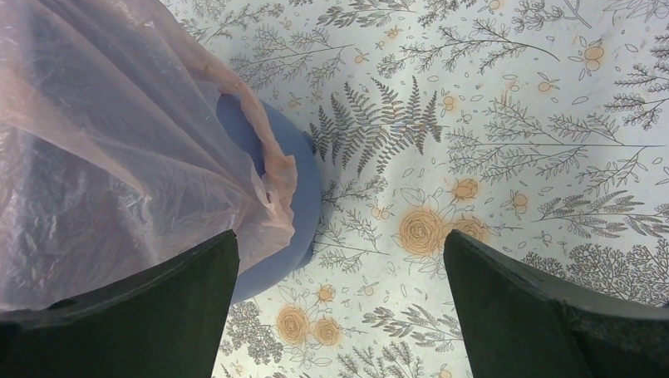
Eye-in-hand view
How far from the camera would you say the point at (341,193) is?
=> The depth is 371 millimeters.
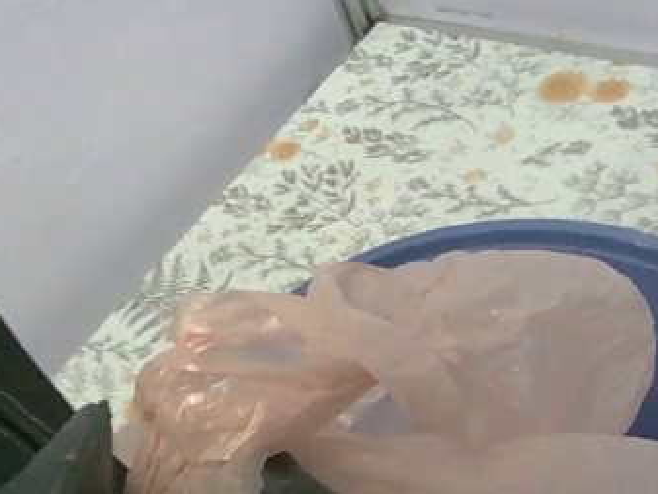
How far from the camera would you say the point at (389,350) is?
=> The depth is 126 millimeters.
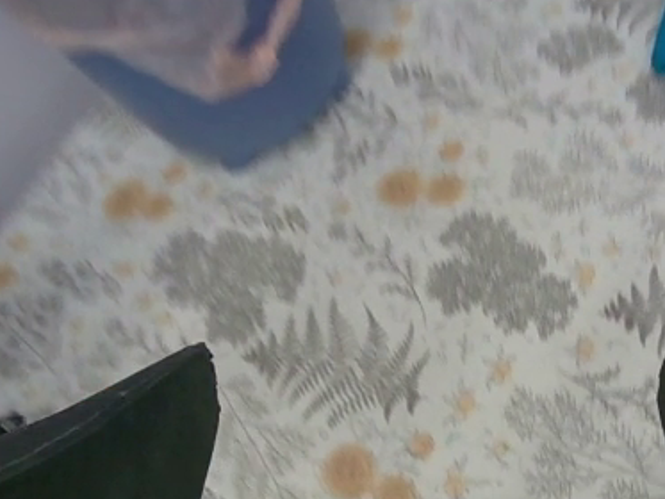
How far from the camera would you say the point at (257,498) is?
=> The depth is 575 millimeters.
